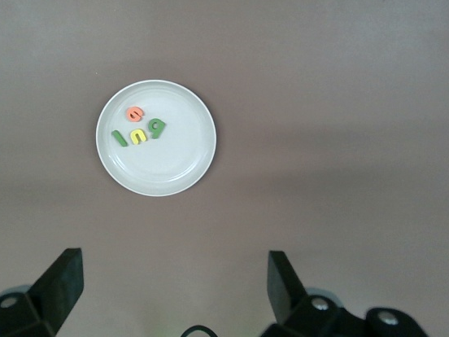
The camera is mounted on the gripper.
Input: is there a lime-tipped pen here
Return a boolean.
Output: False
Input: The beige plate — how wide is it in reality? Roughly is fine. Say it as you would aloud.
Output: Eight inches
